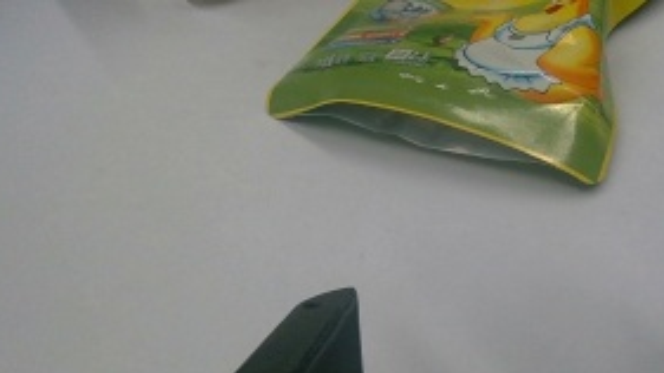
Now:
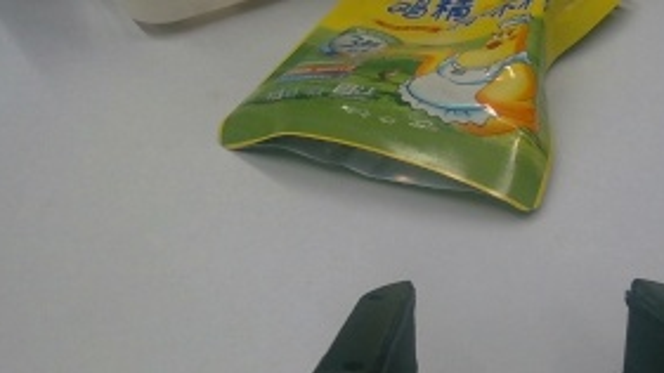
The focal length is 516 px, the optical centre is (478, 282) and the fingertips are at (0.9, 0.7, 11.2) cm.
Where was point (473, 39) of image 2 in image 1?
[529, 4]
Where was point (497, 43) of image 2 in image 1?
[557, 7]
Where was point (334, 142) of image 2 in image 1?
[387, 109]
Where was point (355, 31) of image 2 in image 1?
out of view
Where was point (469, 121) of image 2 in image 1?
[529, 88]
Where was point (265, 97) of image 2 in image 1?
[315, 64]
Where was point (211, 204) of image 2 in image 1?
[260, 174]
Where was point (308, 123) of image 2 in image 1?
[359, 90]
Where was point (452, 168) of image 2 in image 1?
[511, 138]
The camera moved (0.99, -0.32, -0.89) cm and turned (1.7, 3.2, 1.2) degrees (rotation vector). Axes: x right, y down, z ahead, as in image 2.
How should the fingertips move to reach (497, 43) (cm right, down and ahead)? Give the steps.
In image 1: (557, 7)
Lens distortion: small
Corrected for the turn = (557, 7) rotated by (-1.7, -3.2, -1.2) degrees = (521, 27)
Shift in x = 521 − 497 = 24 px
Pixels from centre = 521 − 478 = 43 px
Depth = (focal length × move right − pixels from centre × move ahead) / shift = (516 × 0.99 − 43 × (-0.89)) / 24 = (510.84 − (-38.27)) / 24 = 549.11 / 24 = 22.9 cm
Right of the camera = (x − centre x) × depth / focal length = (497 − 478) × 22.9 / 516 = 0.8 cm
Down from the camera = (y − centre y) × depth / focal length = (43 − 282) × 22.9 / 516 = -10.6 cm
From the fingertips = (right, down, depth) − fingertips = (0.8, -10.6, 22.9) − (0.9, 0.7, 11.2) = (-0.1, -11.3, 11.7) cm
If I closed now, would that point be between the fingertips? no
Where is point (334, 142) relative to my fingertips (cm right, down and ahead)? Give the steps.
In image 1: (387, 109)
Lens distortion: small
Corrected for the turn = (387, 109) rotated by (-1.7, -3.2, -1.2) degrees = (354, 126)
Shift in x = 354 − 334 = 20 px
Pixels from centre = 354 − 478 = -124 px
Depth = (focal length × move right − pixels from centre × move ahead) / shift = (516 × 0.99 − (-124) × (-0.89)) / 20 = (510.84 − 110.36) / 20 = 400.48 / 20 = 20.0 cm
Right of the camera = (x − centre x) × depth / focal length = (334 − 478) × 20.0 / 516 = -5.6 cm
Down from the camera = (y − centre y) × depth / focal length = (142 − 282) × 20.0 / 516 = -5.4 cm
From the fingertips = (right, down, depth) − fingertips = (-5.6, -5.4, 20.0) − (0.9, 0.7, 11.2) = (-6.5, -6.1, 8.8) cm
If I closed now, would that point be between the fingertips? no
